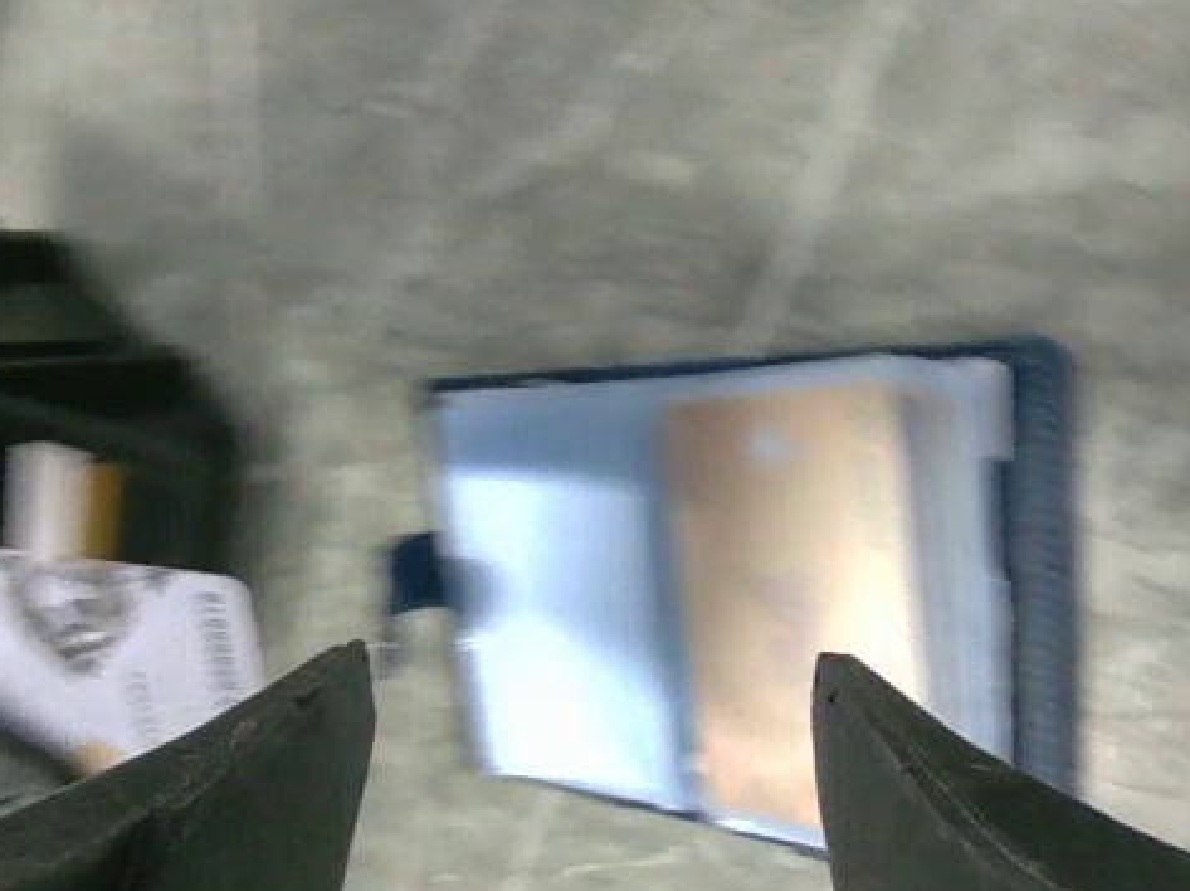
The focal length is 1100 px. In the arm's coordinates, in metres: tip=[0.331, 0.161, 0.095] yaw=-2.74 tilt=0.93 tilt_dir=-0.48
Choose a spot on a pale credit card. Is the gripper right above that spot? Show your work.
Pale credit card: pixel (101, 653)
Spot straight below the gripper: (855, 576)
Gap right in the picture ≈ -0.071 m
Gap up in the picture ≈ -0.004 m
Picture right, in the arm's axes = (cos(yaw), sin(yaw)) = (cos(-2.74), sin(-2.74)) = (-0.920, -0.391)
Picture up, in the arm's axes = (-sin(yaw), cos(yaw)) = (0.391, -0.920)
Move = gap right × picture right + gap up × picture up = -0.071 × (-0.920, -0.391) + (-0.004) × (0.391, -0.920) = (0.064, 0.031) m
Target = tip + move = (0.331, 0.161) + (0.064, 0.031) = (0.395, 0.192) m
Distance to move = √(0.064² + 0.031²) = 0.071 m
Lined up (within 0.02 m)? 0.071 ≥ 0.02, so no
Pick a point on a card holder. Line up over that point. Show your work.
Card holder: pixel (597, 592)
Spot straight below the gripper: (855, 576)
Gap right in the picture ≈ -0.066 m
Gap up in the picture ≈ -0.014 m
Picture right, in the arm's axes = (cos(yaw), sin(yaw)) = (cos(-2.74), sin(-2.74)) = (-0.920, -0.391)
Picture up, in the arm's axes = (-sin(yaw), cos(yaw)) = (0.391, -0.920)
Move = gap right × picture right + gap up × picture up = -0.066 × (-0.920, -0.391) + (-0.014) × (0.391, -0.920) = (0.055, 0.039) m
Target = tip + move = (0.331, 0.161) + (0.055, 0.039) = (0.386, 0.200) m
Distance to move = √(0.055² + 0.039²) = 0.067 m
Lined up to begin with (within 0.02 m)? 0.067 ≥ 0.02, so no
